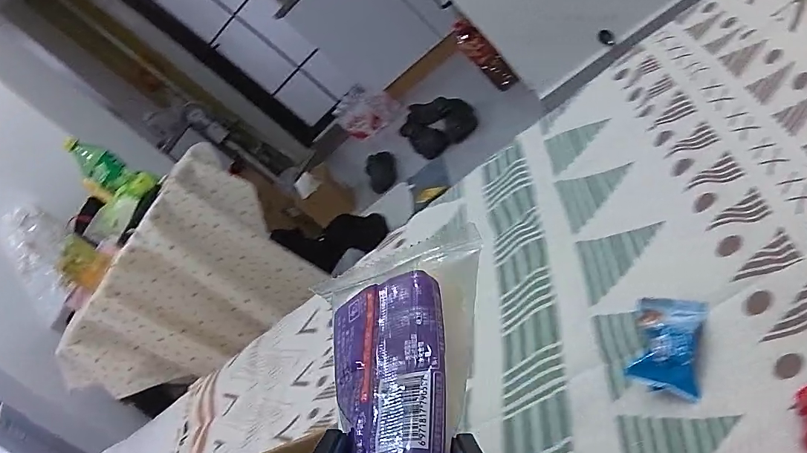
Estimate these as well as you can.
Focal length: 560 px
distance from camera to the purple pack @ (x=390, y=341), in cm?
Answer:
14 cm
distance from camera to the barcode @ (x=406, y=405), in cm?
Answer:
13 cm
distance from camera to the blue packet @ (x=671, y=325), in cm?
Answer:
28 cm
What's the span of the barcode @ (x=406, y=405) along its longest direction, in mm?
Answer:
18 mm
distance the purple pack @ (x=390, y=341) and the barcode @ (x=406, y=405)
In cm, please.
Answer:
2 cm
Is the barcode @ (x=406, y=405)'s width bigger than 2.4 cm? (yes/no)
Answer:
No
